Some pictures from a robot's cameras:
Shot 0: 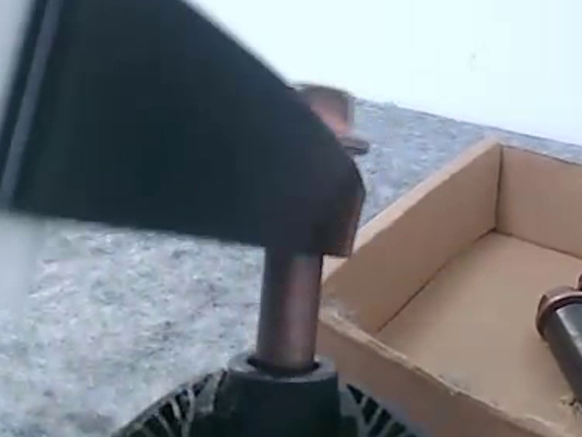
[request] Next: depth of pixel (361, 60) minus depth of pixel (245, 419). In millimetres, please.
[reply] 348 millimetres.
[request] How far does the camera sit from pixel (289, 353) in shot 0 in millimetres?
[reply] 114 millimetres.
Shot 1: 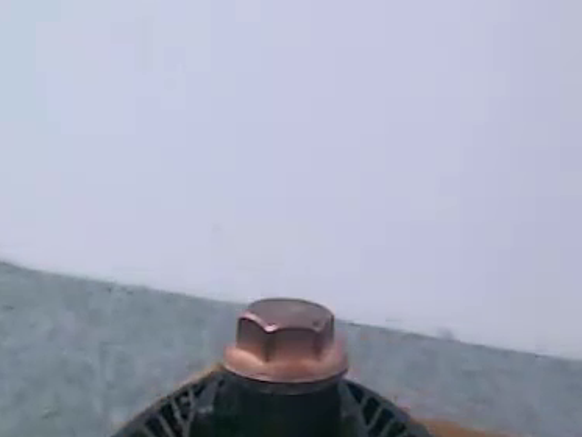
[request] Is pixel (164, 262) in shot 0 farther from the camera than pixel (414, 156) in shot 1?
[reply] No.
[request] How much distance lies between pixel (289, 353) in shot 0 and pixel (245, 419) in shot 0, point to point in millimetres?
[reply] 12 millimetres.
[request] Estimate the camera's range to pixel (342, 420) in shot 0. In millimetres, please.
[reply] 114 millimetres.
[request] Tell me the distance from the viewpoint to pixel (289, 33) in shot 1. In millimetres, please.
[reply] 374 millimetres.
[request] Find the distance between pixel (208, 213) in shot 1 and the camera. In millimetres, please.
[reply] 437 millimetres.
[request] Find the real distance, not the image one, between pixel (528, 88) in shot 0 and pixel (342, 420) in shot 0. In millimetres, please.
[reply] 347 millimetres.
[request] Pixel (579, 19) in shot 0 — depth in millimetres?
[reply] 386 millimetres.
